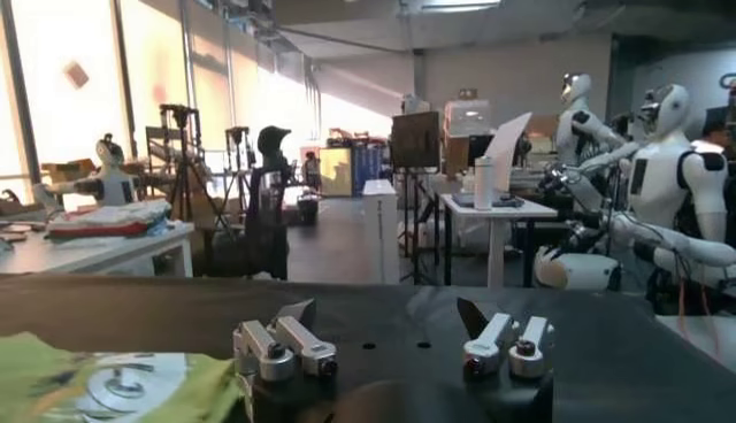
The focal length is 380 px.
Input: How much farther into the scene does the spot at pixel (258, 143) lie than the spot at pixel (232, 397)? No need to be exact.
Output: The spot at pixel (258, 143) sits deeper in the scene than the spot at pixel (232, 397), by 1.7 m.
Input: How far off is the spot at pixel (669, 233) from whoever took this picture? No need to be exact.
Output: The camera's distance to the spot at pixel (669, 233) comes out to 1.4 m.
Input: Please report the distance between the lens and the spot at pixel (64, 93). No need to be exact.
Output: The camera depth at the spot at pixel (64, 93) is 3.8 m.
